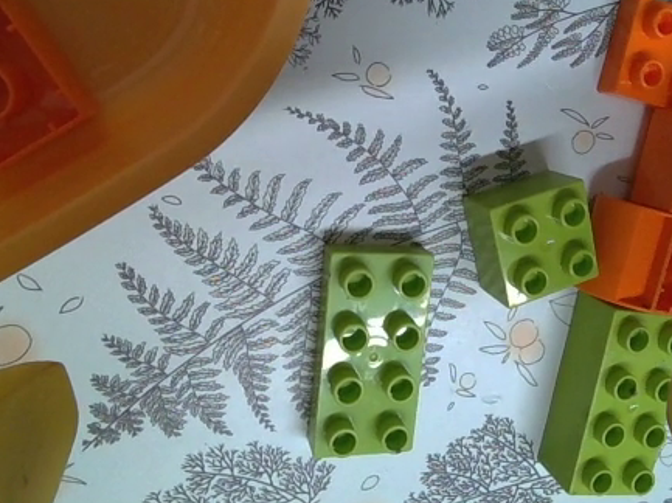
is the square green brick at 531,238 down or up from the long green brick at 371,351 in the frame
up

Which way must the long green brick at 371,351 move to reach the square green brick at 531,238, left or right?
right

Does the long green brick at 371,351 come in wider than 20 mm?
yes

